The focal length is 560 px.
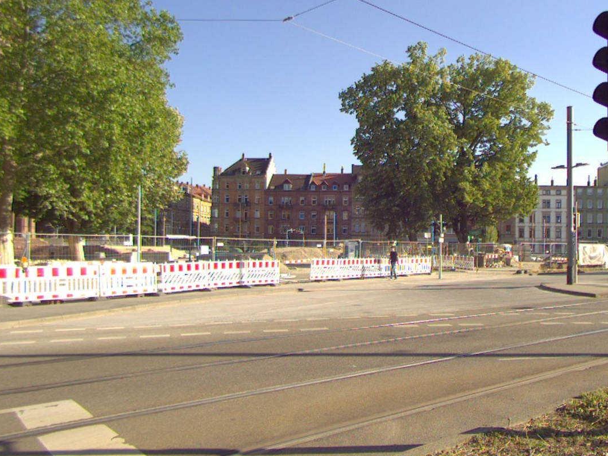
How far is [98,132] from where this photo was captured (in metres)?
31.4

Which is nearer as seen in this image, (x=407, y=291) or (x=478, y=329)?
(x=478, y=329)

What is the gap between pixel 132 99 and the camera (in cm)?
3052

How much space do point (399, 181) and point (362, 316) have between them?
44046 mm

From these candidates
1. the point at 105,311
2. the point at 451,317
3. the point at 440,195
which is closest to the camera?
the point at 451,317

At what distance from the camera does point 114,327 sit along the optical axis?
35.4 feet

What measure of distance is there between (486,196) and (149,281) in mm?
35183

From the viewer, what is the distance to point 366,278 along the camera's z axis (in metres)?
26.7

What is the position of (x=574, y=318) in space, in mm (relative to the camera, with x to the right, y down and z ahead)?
(5559, 1797, 10931)

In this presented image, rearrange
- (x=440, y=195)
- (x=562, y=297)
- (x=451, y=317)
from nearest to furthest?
(x=451, y=317) → (x=562, y=297) → (x=440, y=195)

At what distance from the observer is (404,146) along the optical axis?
56574 mm

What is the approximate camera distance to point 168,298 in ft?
55.6

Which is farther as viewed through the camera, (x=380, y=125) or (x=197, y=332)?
(x=380, y=125)

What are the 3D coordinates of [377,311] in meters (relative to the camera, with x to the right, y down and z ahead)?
(1.65, 1.79, 12.35)

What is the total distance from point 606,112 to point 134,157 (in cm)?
3081

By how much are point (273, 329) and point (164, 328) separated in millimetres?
2073

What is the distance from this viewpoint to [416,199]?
5156 centimetres

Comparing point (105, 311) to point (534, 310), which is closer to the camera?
point (534, 310)

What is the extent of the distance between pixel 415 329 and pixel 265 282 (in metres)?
15.0

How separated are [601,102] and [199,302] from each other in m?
13.0

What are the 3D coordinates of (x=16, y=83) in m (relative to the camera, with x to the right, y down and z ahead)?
(-14.87, -7.23, 31.40)

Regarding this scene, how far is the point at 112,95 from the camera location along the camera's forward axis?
26783 mm

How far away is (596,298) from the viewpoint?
1536 centimetres
